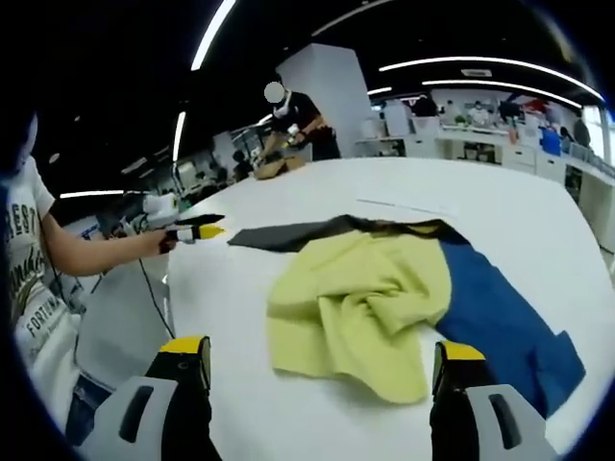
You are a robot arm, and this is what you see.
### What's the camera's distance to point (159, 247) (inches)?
13.5 in

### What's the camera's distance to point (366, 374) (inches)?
6.9 in

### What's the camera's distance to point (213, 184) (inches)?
164.2 in

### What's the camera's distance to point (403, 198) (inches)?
20.1 in

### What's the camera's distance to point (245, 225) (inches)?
25.7 in

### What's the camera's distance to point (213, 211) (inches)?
39.7 in

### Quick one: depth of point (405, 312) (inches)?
7.9 in

